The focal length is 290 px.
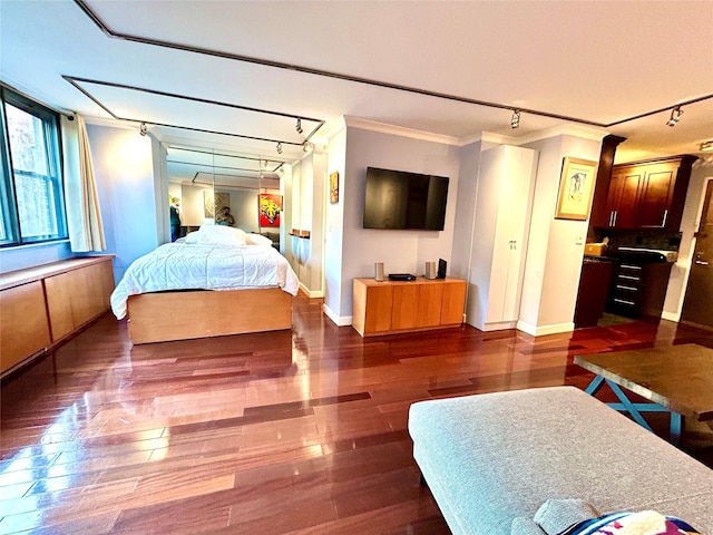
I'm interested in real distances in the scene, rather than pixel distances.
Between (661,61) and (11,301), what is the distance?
498 centimetres

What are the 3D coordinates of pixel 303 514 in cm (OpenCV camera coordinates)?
(-24, 110, 131)

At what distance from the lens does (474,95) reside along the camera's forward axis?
2.57 meters

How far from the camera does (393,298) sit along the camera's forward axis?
336 centimetres

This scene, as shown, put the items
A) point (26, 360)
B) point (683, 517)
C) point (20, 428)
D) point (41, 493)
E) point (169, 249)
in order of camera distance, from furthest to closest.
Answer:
point (169, 249)
point (26, 360)
point (20, 428)
point (41, 493)
point (683, 517)

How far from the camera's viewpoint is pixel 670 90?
2.33 m

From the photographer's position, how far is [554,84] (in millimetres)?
2299

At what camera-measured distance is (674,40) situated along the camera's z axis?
172 centimetres

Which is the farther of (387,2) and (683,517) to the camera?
(387,2)

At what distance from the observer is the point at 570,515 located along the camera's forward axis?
74 cm

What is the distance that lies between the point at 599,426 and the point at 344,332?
98.0 inches

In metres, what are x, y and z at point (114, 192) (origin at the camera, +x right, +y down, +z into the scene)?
(-3.25, -1.01, 3.93)

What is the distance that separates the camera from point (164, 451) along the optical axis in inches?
64.1

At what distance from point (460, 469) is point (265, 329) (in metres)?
2.74

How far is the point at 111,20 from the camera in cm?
176

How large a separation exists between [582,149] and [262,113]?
3.57 meters

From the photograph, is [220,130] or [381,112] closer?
[381,112]

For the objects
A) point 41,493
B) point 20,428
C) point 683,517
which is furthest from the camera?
point 20,428

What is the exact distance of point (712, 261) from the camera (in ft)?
13.0

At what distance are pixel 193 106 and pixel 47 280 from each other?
2152 millimetres

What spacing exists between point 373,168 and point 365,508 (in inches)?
121

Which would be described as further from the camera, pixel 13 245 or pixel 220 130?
pixel 220 130

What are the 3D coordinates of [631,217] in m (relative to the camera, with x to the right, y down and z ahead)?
(4.16, -0.75, 4.45)
